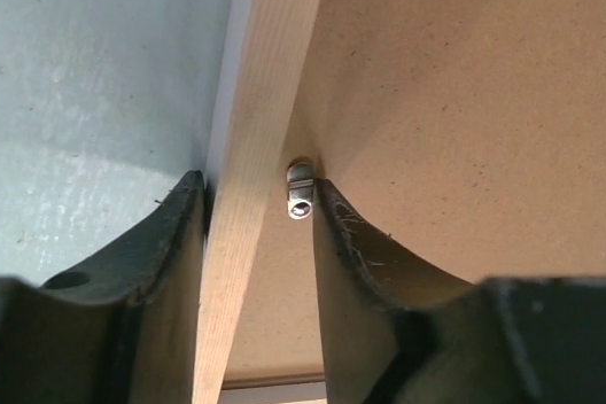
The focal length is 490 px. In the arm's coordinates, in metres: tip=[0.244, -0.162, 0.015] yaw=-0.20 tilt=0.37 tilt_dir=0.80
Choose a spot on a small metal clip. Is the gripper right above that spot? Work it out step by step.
Small metal clip: at (301, 170)
Going straight down, the gripper lands at: (266, 191)
Error right in the image ≈ 0.013 m
Error up in the image ≈ 0.003 m
Image right, in the arm's axes = (cos(yaw), sin(yaw)) = (cos(-0.20), sin(-0.20)) = (0.980, -0.199)
Image up, in the arm's axes = (-sin(yaw), cos(yaw)) = (0.199, 0.980)
Move = error right × image right + error up × image up = 0.013 × (0.980, -0.199) + 0.003 × (0.199, 0.980) = (0.013, 0.000) m
New position = tip + move = (0.244, -0.162) + (0.013, 0.000) = (0.257, -0.162) m
Length of the move = √(0.013² + 0.000²) = 0.013 m
Lined up (within 0.02 m)? 0.013 < 0.02, so yes
